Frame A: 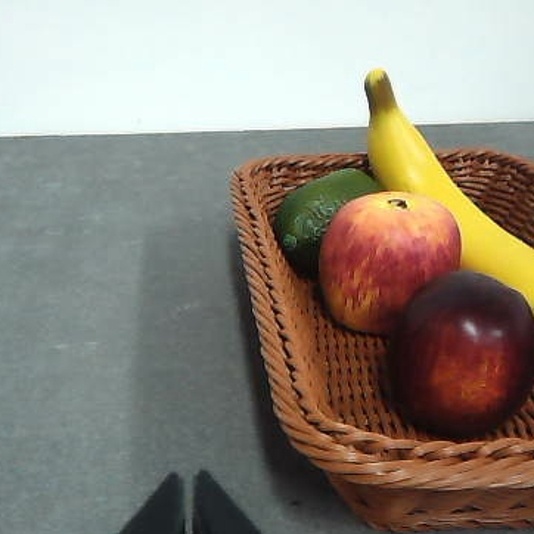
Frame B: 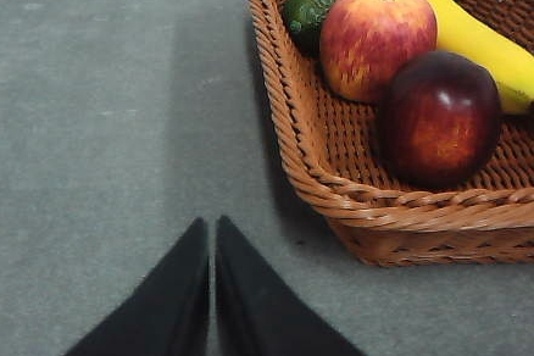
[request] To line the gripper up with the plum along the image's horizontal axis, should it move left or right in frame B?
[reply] right
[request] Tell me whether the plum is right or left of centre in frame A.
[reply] right
